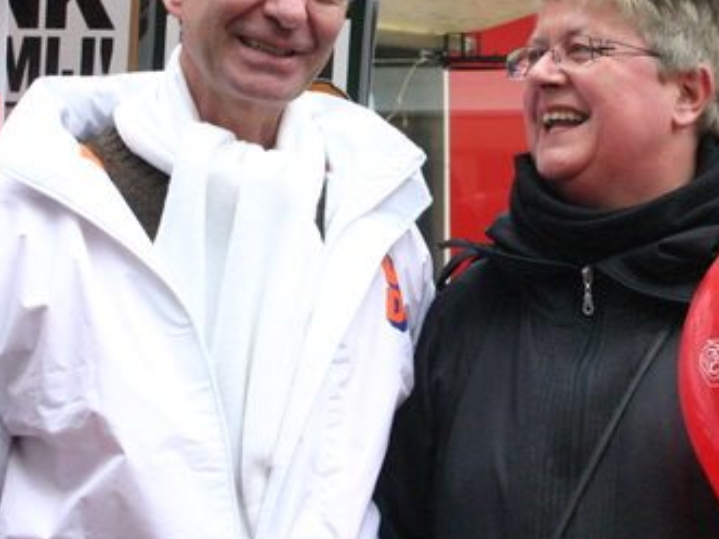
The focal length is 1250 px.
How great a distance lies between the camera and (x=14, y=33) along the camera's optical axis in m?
2.75

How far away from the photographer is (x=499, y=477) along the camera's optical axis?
1.80m

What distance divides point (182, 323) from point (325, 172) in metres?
0.44

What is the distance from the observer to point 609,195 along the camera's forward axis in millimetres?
1894

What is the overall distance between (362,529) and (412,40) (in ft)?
16.1

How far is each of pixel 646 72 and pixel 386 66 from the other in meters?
4.10

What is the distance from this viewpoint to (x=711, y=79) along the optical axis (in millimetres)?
1895

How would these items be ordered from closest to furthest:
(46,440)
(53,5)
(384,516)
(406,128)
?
(46,440), (384,516), (53,5), (406,128)

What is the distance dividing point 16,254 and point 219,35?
445 mm

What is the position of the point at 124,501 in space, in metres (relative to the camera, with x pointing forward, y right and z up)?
(1.65, -0.30, -0.30)

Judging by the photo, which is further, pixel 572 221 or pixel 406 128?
pixel 406 128

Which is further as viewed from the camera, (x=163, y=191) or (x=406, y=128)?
(x=406, y=128)

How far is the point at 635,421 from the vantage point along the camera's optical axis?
1744mm

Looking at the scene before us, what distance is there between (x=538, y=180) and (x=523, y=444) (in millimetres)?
413

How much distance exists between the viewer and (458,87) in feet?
17.6

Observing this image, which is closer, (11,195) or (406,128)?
(11,195)

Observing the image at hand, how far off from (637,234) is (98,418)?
794 mm

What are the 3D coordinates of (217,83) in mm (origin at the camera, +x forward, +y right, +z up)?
(1894, -215, 283)

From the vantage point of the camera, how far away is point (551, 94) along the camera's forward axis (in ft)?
6.23

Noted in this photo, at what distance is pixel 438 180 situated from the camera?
5399 millimetres

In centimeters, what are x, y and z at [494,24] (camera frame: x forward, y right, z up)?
(639, 70, 127)

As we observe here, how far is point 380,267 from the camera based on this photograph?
196 centimetres

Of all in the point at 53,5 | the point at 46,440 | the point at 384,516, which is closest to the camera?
the point at 46,440
